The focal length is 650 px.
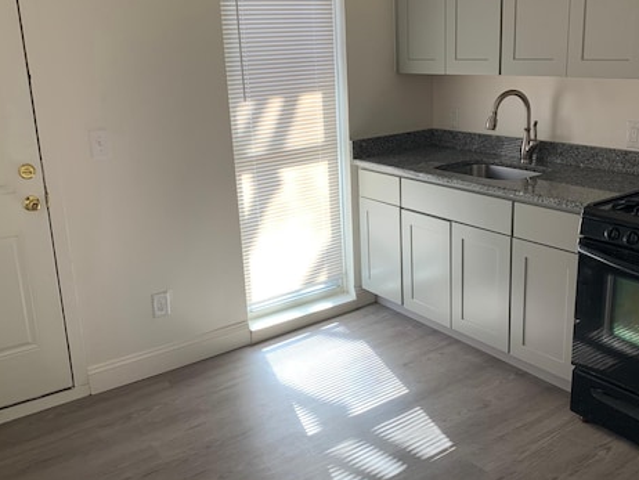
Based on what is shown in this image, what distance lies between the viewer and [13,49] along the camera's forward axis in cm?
274

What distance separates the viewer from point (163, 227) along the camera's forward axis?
3.25 metres

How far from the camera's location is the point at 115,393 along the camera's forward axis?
3.22 metres

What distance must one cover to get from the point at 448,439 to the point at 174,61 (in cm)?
211

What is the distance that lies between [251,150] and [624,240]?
1961 mm

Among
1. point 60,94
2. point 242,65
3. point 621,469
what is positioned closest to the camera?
point 621,469

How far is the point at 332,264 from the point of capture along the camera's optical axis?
4.03 meters

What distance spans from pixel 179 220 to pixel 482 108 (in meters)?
1.85

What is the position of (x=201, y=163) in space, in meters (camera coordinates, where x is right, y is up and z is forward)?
(-0.59, 0.38, 3.29)

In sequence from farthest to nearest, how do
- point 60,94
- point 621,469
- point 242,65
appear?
point 242,65 > point 60,94 > point 621,469

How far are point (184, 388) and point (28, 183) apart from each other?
120 centimetres

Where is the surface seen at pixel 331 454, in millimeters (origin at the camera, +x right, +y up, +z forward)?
(49, -867, 2644)

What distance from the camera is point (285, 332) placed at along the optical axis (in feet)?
12.4

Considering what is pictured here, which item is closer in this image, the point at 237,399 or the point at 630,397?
the point at 630,397

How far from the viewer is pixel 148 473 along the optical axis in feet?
8.54

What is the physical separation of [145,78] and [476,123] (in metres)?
1.91

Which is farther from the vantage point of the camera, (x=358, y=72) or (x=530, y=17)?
(x=358, y=72)

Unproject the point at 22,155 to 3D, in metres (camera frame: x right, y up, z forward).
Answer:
(-1.27, 0.36, 2.85)

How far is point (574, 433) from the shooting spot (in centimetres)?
267

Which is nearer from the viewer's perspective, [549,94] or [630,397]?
[630,397]

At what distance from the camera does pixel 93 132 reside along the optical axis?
298cm

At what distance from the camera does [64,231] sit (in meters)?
3.00

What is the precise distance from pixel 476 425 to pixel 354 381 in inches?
25.8
